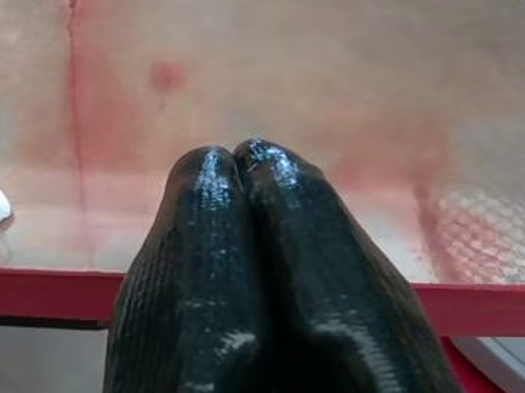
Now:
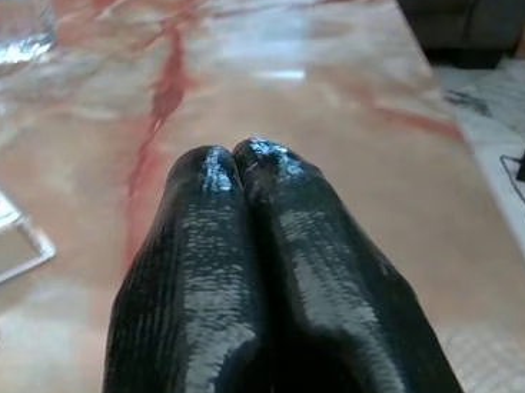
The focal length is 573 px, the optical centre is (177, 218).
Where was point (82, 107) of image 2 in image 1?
out of view
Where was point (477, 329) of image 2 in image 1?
[506, 130]
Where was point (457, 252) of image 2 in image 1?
[478, 47]
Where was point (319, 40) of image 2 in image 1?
out of view
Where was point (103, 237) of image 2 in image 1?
[39, 54]
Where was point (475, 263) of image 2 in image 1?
[501, 58]
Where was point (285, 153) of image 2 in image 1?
on the gripper
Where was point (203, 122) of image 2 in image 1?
out of view
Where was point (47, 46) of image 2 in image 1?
out of view
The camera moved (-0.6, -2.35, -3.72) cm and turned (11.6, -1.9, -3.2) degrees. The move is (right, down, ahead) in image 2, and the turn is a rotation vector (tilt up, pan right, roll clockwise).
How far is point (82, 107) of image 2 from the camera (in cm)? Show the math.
Match in image 1: out of view, so can't triangulate
Depth ≈ 30.4 cm
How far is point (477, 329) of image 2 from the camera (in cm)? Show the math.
Match in image 1: (506, 130)
Lens distortion: small
With the camera's turn undone = (506, 130) rotated by (-11.6, 1.9, 3.2) degrees = (530, 265)
Parallax in y = 265 - 329 = -64 px
Pixels from centre = 265 - 218 = 47 px
Depth = (focal length · move down - pixels from centre · move ahead) / parallax = (573 · (-2.35) - 47 · (-3.72)) / (-64) = (-1346.55 - (-174.84)) / (-64) = -1171.71 / (-64) = 18.3 cm
